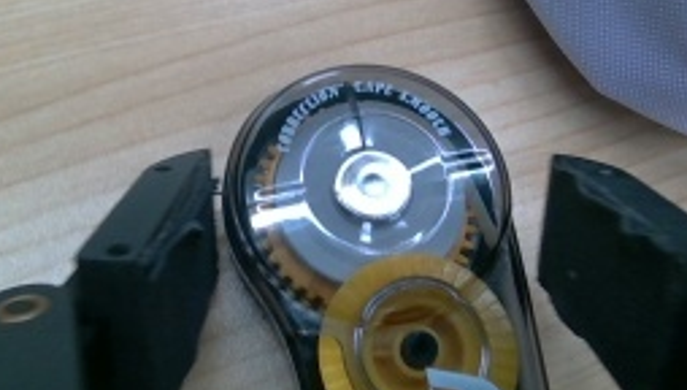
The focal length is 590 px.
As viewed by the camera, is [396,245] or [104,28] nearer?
[396,245]

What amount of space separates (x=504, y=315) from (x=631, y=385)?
0.017 meters

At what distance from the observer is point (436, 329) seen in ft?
0.263

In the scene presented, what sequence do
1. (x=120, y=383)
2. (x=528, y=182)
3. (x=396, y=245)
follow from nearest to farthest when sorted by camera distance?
1. (x=120, y=383)
2. (x=396, y=245)
3. (x=528, y=182)

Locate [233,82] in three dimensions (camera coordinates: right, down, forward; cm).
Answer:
(-2.3, -2.4, 12.2)

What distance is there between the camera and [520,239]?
10.2 cm

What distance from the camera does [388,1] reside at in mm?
135

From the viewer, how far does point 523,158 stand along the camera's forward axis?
0.122 meters

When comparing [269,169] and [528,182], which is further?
[528,182]

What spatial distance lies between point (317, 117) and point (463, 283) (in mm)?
33

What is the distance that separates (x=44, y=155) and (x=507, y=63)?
9.8 centimetres

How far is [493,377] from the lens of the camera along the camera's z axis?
78 mm

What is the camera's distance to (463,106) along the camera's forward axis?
96 mm

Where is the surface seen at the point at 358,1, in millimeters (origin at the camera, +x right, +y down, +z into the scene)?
(3, -44, 134)

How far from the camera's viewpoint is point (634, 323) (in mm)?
72

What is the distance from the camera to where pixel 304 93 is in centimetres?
9.4

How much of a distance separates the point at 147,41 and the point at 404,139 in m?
0.065
